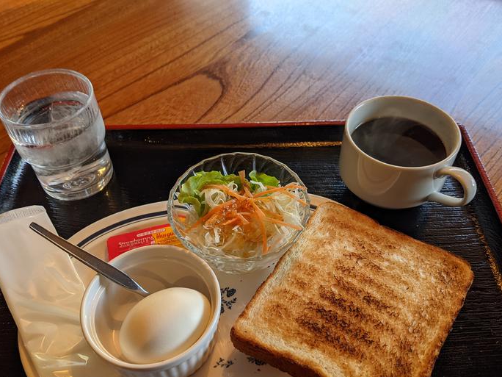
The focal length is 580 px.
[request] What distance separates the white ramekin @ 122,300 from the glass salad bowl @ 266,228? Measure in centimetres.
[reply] 10.7 cm.
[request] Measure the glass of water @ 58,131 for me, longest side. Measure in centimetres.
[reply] 10.4 cm.
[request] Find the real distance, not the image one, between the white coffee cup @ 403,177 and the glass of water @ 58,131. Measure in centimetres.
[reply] 24.8 cm.
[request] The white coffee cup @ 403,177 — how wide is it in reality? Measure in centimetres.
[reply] 8.2 cm.
